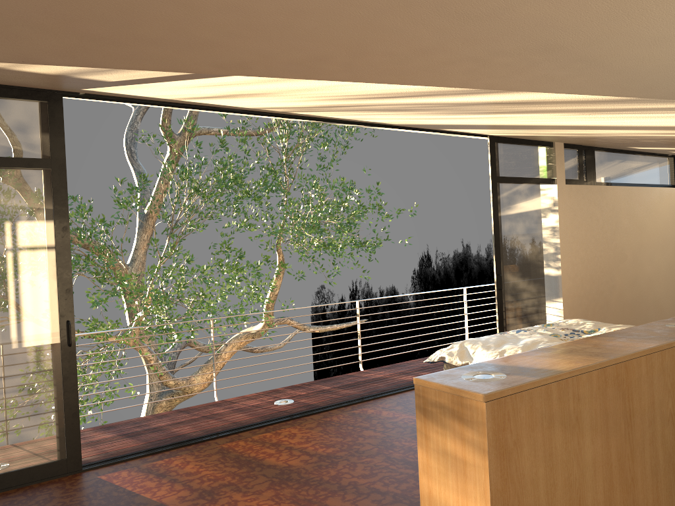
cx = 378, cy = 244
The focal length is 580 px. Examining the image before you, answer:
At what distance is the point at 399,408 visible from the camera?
4.89 metres

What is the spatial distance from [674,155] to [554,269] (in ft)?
11.0

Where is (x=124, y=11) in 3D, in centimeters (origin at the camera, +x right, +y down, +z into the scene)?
(-92, -85, 212)

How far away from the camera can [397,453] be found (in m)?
3.86

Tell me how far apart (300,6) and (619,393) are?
1.74 metres

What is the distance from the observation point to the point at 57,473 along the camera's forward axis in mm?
3725

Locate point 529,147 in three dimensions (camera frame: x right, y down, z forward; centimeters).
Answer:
(171, -110, 659)

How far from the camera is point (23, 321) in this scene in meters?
3.64

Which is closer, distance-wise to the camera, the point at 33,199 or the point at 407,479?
the point at 407,479

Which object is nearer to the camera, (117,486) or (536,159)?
(117,486)

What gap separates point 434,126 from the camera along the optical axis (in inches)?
211

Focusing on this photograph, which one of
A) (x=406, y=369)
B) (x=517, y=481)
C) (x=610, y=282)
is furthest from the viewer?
(x=610, y=282)

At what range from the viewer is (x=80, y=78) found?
314 centimetres

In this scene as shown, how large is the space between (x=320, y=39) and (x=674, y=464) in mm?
2143

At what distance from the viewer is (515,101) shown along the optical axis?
3.22 metres

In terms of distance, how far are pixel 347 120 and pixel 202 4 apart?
3.07m

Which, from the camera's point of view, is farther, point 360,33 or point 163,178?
point 163,178

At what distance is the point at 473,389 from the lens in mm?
1692

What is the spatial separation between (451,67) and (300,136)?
7276mm

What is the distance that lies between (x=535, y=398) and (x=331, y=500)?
189 centimetres

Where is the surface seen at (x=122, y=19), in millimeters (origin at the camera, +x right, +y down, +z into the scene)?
(-957, -844, 2186)

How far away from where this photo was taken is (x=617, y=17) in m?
2.02

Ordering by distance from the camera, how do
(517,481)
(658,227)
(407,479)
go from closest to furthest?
(517,481) → (407,479) → (658,227)
